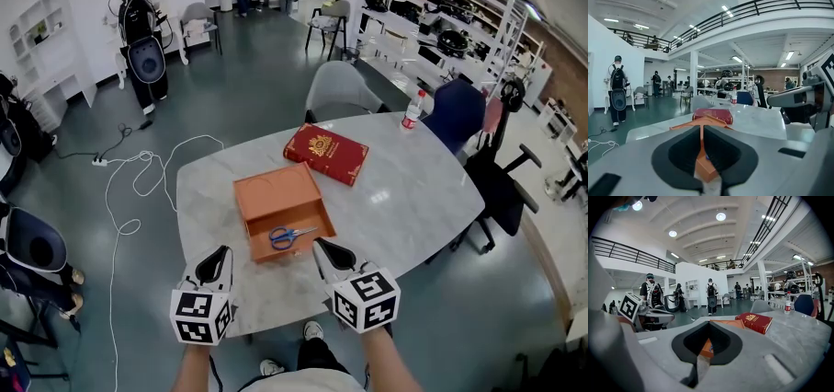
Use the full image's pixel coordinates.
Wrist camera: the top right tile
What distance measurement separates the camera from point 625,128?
1.26 metres

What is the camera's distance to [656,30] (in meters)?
4.02

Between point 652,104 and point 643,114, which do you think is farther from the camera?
point 652,104

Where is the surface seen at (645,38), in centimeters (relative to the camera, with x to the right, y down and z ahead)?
(-351.5, -313.1, 308.7)

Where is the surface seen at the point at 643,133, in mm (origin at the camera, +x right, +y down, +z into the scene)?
(-350, 208, 372)

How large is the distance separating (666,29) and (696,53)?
3.49 m

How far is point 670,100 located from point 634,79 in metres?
2.03

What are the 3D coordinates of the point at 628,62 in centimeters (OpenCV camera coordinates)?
(-279.3, -111.0, 194.6)

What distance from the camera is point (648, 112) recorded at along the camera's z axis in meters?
2.22

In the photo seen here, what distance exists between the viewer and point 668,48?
419.3 cm

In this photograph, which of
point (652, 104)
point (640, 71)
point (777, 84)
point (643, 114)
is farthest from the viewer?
point (777, 84)

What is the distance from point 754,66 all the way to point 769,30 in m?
3.98

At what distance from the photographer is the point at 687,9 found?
108.67 inches

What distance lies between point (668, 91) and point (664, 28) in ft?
14.59

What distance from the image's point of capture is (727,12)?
2130mm

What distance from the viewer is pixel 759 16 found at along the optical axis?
146.2 centimetres

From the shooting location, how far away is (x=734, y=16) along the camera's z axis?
2.03m

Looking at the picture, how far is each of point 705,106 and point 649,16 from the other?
677.5 cm

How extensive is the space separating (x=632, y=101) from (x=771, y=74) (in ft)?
22.74

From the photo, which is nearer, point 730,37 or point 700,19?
point 730,37

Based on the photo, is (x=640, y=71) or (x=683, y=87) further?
(x=683, y=87)

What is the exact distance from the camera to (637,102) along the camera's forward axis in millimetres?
2469

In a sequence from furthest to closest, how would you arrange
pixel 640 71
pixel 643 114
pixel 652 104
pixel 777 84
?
pixel 777 84
pixel 652 104
pixel 640 71
pixel 643 114
